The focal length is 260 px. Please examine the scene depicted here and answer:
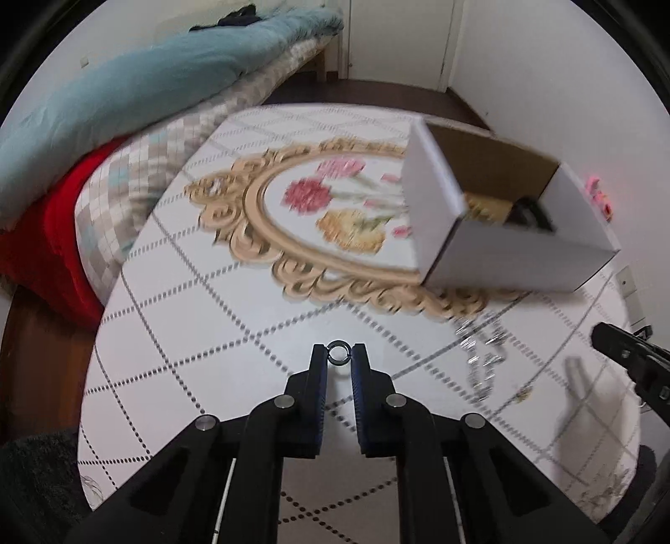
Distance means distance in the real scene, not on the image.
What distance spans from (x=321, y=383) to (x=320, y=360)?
17 mm

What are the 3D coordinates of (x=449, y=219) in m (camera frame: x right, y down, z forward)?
(0.059, -0.034, 0.122)

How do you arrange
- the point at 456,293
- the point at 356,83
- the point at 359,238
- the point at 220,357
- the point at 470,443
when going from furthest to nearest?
the point at 356,83 → the point at 359,238 → the point at 456,293 → the point at 220,357 → the point at 470,443

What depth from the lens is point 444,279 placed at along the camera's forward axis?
0.165m

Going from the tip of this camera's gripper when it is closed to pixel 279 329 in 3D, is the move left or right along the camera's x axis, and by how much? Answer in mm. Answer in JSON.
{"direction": "left", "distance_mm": 35}

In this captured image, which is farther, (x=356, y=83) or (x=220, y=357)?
(x=356, y=83)

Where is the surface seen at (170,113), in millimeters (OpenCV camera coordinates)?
(-272, -281, 284)

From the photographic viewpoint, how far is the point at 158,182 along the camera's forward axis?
0.262 meters

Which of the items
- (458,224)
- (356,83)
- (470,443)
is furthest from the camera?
(356,83)

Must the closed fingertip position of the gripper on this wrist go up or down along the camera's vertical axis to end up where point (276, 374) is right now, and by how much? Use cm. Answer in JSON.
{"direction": "down", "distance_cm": 1.8}

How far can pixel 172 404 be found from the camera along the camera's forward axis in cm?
12.7

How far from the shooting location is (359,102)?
4.427 ft

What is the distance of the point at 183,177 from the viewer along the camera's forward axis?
23.7 cm

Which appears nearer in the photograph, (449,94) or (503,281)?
(503,281)

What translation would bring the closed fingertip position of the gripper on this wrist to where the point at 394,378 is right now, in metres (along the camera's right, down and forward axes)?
(0.034, 0.021, 0.013)

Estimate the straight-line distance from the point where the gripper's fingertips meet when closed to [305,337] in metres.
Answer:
0.031

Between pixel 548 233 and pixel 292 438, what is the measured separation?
167mm

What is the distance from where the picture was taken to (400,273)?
17.9 cm

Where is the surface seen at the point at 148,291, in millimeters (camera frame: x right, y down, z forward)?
(-151, 6, 166)

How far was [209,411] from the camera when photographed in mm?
128

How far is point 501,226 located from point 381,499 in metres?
0.165

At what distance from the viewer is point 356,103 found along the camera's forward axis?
1329mm

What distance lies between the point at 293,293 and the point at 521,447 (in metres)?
0.195

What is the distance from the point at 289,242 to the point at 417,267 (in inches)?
3.84

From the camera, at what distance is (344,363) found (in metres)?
0.142

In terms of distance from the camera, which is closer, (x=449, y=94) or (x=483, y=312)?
(x=483, y=312)

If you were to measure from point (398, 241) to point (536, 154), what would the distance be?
0.179 m
